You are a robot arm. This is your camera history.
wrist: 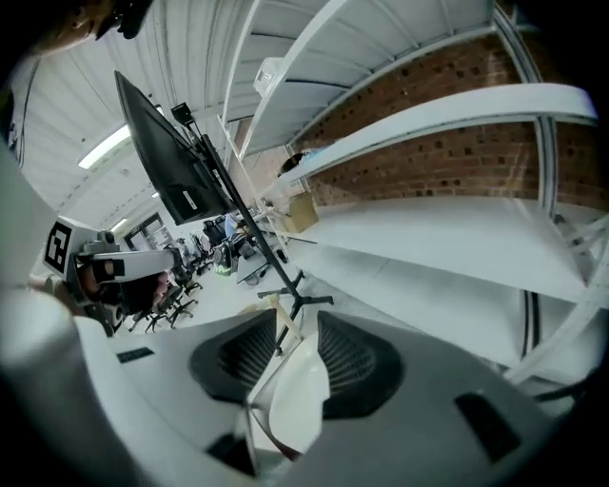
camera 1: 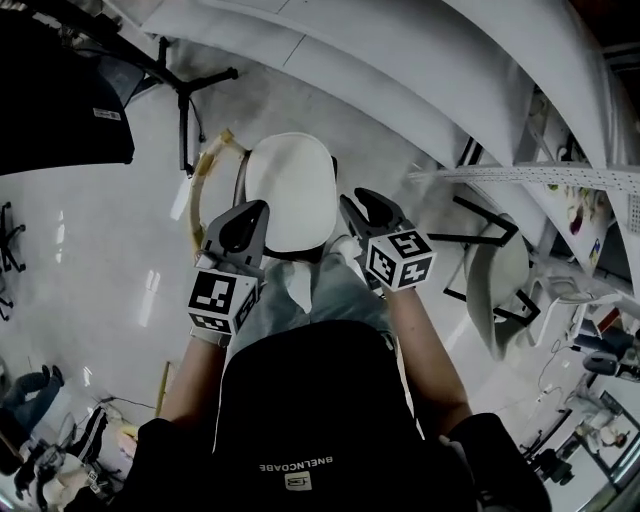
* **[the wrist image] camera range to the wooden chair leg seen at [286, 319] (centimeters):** 47.8
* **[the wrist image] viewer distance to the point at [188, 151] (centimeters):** 60.3
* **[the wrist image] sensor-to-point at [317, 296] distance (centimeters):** 127.1
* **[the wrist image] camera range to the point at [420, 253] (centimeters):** 40.6
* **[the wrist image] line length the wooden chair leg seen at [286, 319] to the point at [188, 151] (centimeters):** 97.0
